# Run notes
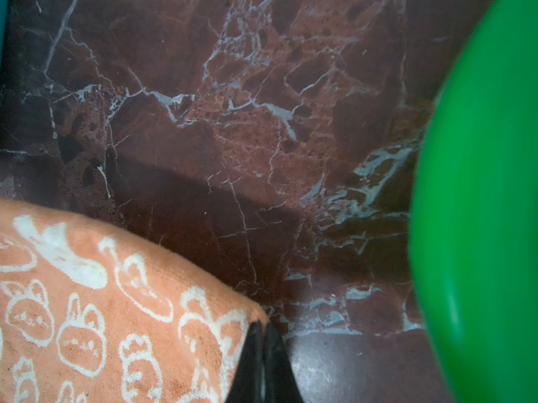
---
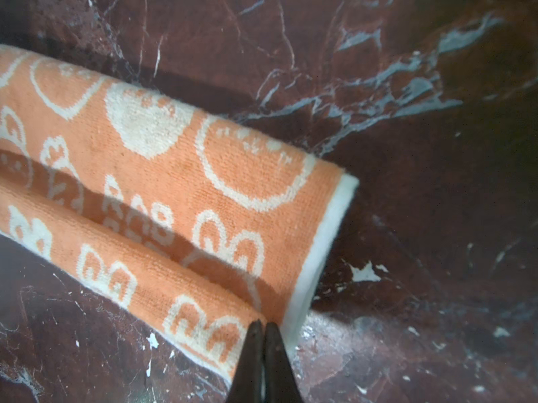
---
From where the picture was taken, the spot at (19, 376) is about 0.213 metres away.
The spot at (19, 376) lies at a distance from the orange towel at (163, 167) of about 0.287 metres.
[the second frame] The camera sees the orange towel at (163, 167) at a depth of 0.103 metres.
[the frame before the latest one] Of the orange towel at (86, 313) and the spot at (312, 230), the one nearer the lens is the spot at (312, 230).
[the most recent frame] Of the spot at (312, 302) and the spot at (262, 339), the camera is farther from the spot at (312, 302).
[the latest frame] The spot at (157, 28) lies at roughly 0.122 metres from the camera.
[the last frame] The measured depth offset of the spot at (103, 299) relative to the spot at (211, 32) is 0.047 metres.
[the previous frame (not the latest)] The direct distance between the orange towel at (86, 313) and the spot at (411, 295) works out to 0.226 metres.
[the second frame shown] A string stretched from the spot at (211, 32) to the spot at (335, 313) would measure 0.143 metres.
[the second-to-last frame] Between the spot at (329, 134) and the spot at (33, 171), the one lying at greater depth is the spot at (33, 171).
